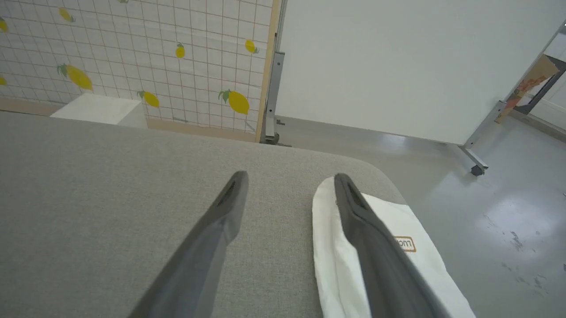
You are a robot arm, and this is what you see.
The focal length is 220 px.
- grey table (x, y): (110, 186)
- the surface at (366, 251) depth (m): 0.071
